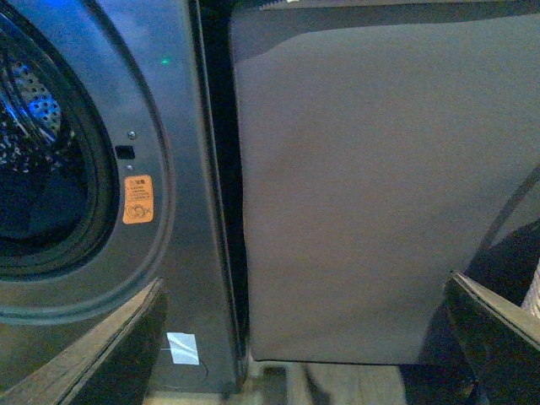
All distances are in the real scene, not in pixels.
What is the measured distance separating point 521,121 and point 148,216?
36.5 cm

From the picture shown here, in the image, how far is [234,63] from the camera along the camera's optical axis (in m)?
0.290

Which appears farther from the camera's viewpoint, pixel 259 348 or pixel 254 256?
pixel 259 348

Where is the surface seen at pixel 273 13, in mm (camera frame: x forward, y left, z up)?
(261, -3, 151)

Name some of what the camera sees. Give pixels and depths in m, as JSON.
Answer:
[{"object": "plain grey panel", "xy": [380, 185], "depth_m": 0.331}]

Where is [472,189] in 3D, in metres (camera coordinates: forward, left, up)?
(0.327, -0.198, 0.017)

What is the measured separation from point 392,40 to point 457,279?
0.228 metres

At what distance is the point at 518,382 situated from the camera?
74 millimetres

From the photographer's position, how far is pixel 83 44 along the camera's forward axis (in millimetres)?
270

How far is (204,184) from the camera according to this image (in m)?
0.329

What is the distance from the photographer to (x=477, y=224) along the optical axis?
13.71 inches

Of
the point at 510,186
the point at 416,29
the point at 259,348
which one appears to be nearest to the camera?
the point at 416,29

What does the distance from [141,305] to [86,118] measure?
0.283 meters

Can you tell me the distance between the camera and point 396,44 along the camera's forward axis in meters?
0.261

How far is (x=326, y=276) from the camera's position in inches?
16.11

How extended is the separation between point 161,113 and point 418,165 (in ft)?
0.793

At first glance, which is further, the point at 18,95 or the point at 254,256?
the point at 18,95

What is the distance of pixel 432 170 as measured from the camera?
318 mm
